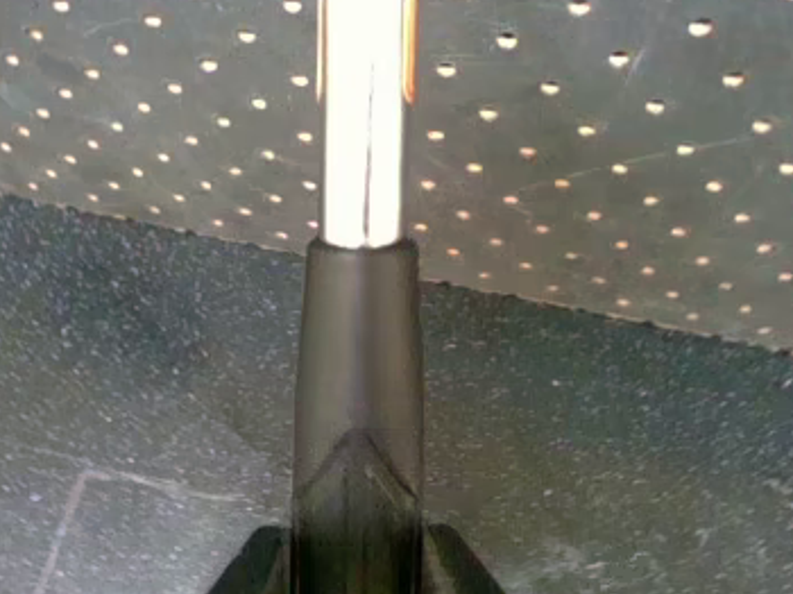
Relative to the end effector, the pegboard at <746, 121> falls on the right.
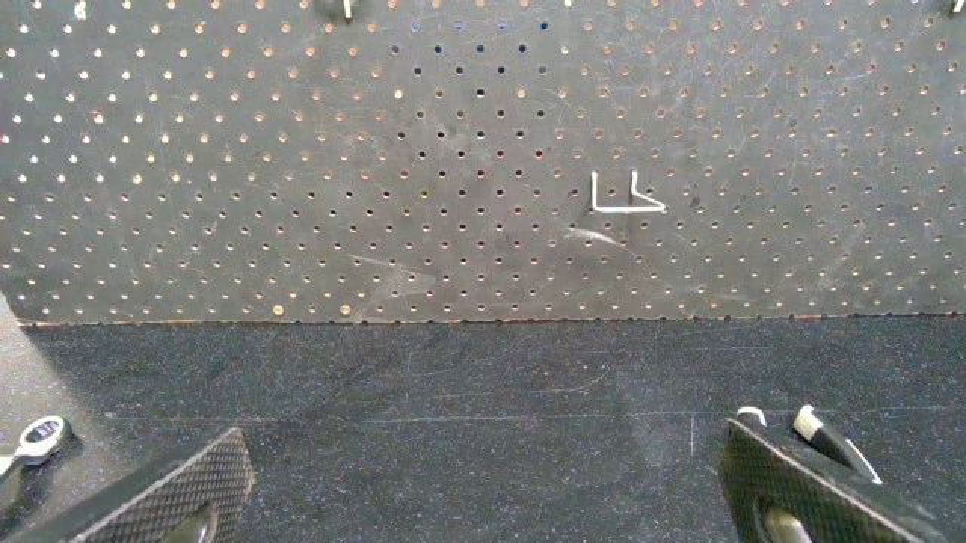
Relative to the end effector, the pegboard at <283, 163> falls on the left.
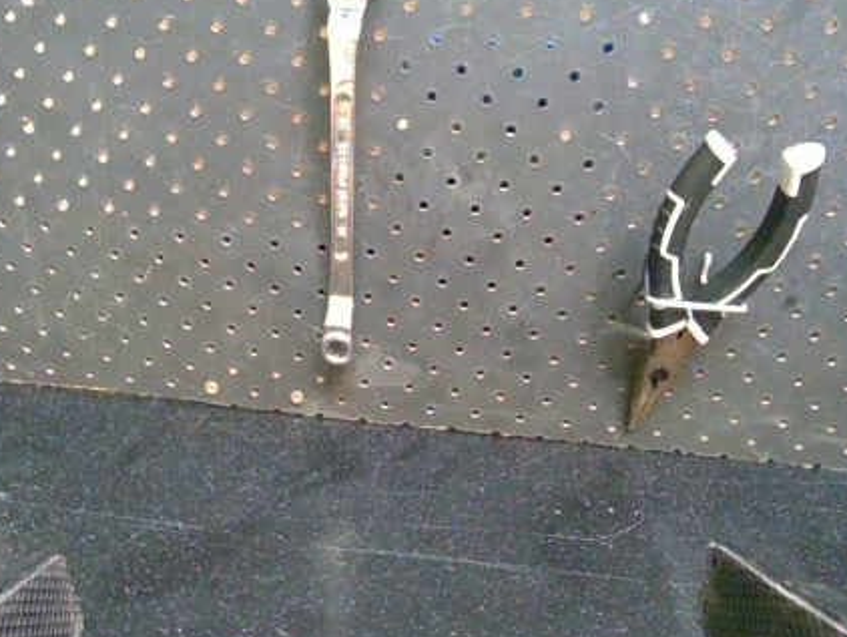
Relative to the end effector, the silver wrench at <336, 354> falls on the left.
